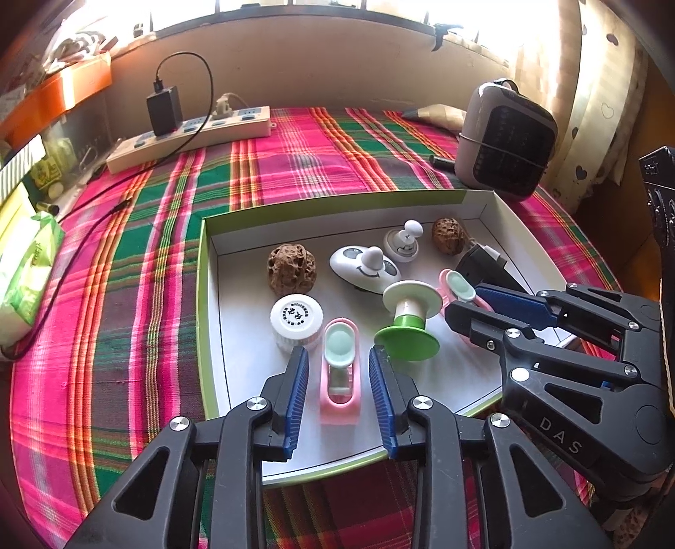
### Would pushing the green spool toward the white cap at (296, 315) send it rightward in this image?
no

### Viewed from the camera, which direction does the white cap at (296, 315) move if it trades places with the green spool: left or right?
right

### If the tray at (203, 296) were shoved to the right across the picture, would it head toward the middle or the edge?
the middle

